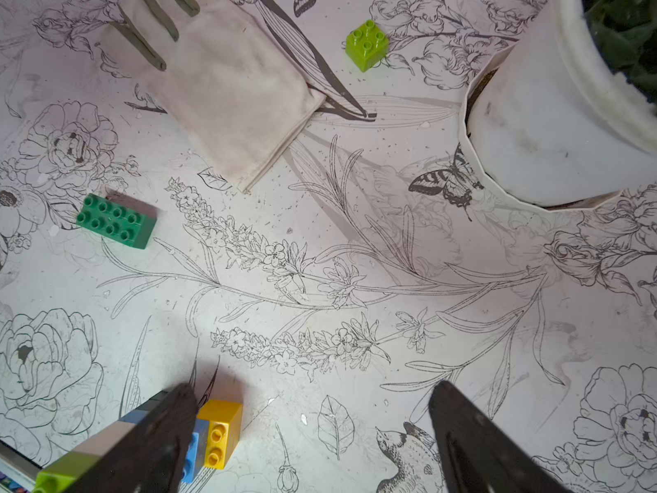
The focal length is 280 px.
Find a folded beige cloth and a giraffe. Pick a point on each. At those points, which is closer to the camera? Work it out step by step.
Folded beige cloth: pixel (231, 97), depth: about 29.5 cm
Giraffe: pixel (219, 430), depth: about 21.6 cm
Compare the depths: 21.6 < 29.5
Closer: giraffe
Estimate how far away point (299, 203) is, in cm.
28.2
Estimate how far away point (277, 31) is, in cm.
31.2
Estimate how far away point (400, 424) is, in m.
0.249
